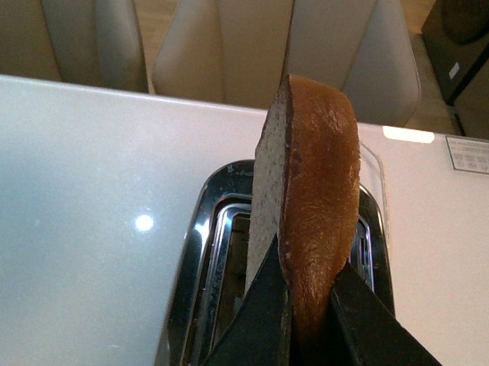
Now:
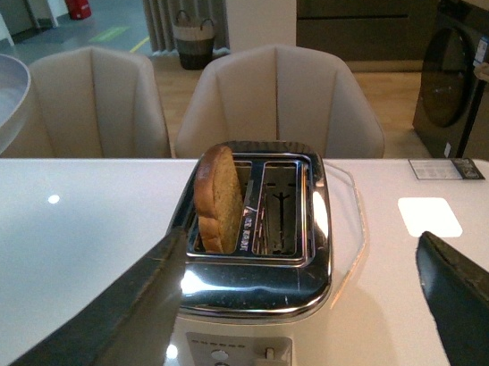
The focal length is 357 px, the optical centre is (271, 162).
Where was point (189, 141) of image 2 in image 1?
[172, 68]
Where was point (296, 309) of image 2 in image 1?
out of view
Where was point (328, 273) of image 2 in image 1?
out of view
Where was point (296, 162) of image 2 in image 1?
hidden
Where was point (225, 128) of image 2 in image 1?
[220, 49]
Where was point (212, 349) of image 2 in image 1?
out of view
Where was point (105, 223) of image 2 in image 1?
[61, 198]
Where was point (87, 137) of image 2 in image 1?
[29, 29]
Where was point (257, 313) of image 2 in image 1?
out of view
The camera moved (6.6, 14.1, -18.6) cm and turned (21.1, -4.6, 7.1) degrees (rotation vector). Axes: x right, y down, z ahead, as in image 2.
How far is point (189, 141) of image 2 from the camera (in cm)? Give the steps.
Match in image 1: (172, 68)
Lens distortion: small
With the camera's turn undone = (172, 68) rotated by (-21.1, 4.6, -7.1) degrees = (202, 213)
Parallax in y = 213 − 141 = 72 px
Pixels from centre = 213 − 162 = 51 px
Depth = (focal length × move down − pixels from centre × move ahead) / parallax = (357 × 14.1 − 51 × (-18.6)) / 72 = (5033.7 − (-948.6)) / 72 = 5982.3 / 72 = 83.1 cm
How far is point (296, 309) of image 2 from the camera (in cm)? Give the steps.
Match in image 1: out of view, so can't triangulate
Estimated depth ≈ 25.8 cm
